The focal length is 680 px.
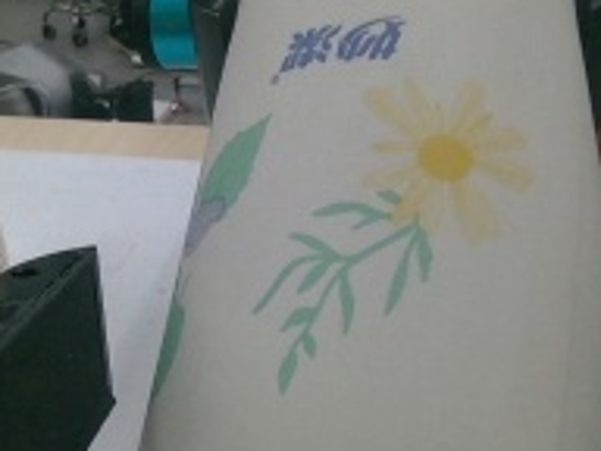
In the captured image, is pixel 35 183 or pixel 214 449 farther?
pixel 35 183

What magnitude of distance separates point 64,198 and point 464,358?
433mm

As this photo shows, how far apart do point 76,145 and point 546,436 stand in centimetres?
53.9

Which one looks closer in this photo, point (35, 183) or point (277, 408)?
point (277, 408)

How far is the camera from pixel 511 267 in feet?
0.250

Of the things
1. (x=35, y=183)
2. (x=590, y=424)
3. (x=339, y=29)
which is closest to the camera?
(x=590, y=424)

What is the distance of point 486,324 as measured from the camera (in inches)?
2.86

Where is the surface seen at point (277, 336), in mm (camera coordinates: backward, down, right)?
(-75, 12, -3)

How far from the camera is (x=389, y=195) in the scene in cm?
8.0

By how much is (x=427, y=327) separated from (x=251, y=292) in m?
0.021

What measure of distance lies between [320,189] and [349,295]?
0.047ft

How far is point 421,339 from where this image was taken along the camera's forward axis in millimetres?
72

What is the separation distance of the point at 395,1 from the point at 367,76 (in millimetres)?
13

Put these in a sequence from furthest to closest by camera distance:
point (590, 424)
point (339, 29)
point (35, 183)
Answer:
point (35, 183), point (339, 29), point (590, 424)

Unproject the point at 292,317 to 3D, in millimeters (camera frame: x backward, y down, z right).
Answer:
(-75, 10, -1)

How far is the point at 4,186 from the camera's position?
0.477m

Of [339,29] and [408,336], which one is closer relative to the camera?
[408,336]

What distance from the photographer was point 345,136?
0.277 ft

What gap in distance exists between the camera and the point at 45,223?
43.5cm

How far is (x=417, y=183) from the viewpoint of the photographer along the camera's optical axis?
0.080m

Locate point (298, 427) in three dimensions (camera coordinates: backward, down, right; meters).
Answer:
(-0.070, 0.021, 0.000)

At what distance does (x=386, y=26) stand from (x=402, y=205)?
26 mm

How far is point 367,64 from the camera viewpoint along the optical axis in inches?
3.47
